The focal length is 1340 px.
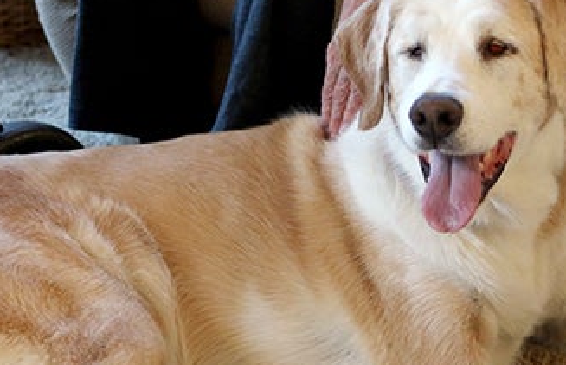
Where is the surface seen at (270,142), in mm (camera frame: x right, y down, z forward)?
(-16, -53, 1804)

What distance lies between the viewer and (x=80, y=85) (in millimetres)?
2279

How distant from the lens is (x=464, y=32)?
1490 millimetres

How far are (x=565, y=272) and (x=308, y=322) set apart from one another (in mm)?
336

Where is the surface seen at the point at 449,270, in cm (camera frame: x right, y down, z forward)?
(20, 11, 160)

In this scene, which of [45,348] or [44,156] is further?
[44,156]

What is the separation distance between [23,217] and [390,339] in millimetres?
464

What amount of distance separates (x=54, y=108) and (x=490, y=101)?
60.2 inches

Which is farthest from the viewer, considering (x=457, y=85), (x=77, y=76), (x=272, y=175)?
(x=77, y=76)

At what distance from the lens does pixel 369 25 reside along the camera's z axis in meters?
1.61

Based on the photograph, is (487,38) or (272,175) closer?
(487,38)

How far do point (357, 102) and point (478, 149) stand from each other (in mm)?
335

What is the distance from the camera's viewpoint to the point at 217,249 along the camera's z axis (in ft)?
5.56

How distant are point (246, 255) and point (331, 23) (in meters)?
0.49

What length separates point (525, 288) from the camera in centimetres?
163

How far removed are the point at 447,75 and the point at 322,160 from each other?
1.07 ft

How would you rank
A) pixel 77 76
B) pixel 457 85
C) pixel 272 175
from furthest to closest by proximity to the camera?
pixel 77 76, pixel 272 175, pixel 457 85

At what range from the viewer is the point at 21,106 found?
284 centimetres

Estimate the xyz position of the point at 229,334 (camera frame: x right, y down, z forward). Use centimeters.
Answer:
(-7, 19, 168)

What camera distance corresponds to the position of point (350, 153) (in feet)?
5.63

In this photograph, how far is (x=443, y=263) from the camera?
63.2 inches

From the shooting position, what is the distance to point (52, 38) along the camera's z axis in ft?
8.14

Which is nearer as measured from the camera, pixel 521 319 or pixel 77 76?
pixel 521 319
